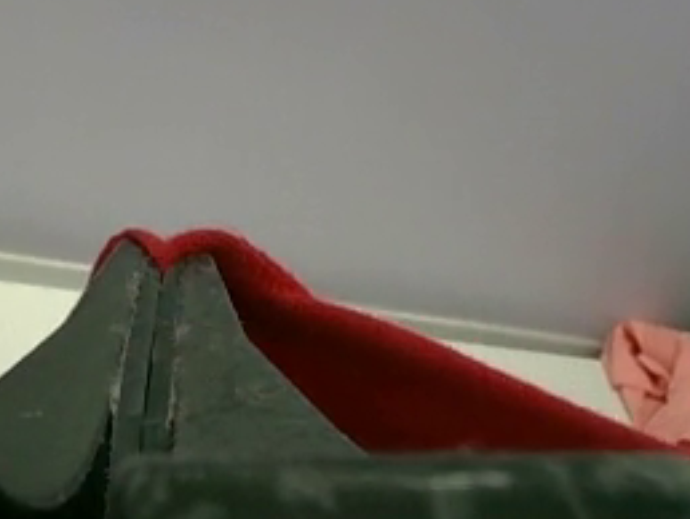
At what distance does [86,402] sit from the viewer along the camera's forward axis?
8.6 centimetres

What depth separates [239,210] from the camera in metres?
0.953

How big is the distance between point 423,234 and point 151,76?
33.0cm

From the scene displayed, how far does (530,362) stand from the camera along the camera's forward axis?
1.129 metres

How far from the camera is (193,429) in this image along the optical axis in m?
0.082

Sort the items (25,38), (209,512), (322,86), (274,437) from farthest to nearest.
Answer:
(322,86)
(25,38)
(274,437)
(209,512)

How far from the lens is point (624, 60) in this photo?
91.9 cm

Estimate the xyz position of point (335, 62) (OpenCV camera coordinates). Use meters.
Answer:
(-0.008, -0.161, 0.854)

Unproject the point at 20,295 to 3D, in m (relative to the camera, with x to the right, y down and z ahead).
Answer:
(-0.284, 0.032, 0.897)

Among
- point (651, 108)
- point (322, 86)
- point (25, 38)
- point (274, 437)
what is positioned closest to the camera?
point (274, 437)

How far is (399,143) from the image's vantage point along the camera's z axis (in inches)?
36.75

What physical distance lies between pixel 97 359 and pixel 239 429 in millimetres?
21

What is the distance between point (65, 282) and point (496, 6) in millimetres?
444

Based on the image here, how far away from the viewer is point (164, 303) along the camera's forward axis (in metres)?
0.114

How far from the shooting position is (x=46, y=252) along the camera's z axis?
0.938 metres

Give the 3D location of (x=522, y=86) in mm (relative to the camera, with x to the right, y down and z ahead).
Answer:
(151, -150, 916)

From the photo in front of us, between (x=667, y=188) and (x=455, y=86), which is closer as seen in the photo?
(x=455, y=86)

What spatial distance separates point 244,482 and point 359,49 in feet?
2.730

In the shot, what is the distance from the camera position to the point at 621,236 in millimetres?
1090

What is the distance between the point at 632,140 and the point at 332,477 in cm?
99.9

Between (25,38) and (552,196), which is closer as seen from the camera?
(25,38)

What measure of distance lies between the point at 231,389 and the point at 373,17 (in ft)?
2.508

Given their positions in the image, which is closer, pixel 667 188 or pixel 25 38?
pixel 25 38
